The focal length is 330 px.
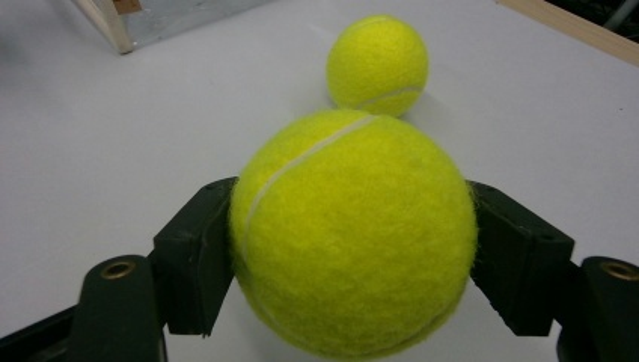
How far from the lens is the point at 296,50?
0.923 feet

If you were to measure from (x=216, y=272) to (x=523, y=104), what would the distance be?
0.271 m

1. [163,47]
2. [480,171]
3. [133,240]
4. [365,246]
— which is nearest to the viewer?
[365,246]

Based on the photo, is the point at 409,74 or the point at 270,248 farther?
the point at 409,74

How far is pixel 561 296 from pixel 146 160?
0.219 m

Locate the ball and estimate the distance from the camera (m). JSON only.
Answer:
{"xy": [351, 233], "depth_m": 0.066}

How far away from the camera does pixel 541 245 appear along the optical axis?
0.066 meters

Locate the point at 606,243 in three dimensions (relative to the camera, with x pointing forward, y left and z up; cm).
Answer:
(19.3, -17.0, -3.7)

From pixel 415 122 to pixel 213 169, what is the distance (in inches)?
5.72

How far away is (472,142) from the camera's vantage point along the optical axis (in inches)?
9.12

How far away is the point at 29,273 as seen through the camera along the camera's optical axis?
0.551 ft

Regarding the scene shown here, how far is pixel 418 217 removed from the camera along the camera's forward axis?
0.221 feet

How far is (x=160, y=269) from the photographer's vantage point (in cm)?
6.8

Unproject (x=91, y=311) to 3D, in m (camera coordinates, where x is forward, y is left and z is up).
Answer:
(0.053, 0.037, -0.021)

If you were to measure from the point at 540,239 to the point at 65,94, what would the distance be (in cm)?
30.0

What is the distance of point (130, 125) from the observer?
226mm

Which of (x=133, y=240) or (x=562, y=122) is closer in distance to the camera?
(x=133, y=240)

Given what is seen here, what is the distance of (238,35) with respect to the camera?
0.290m
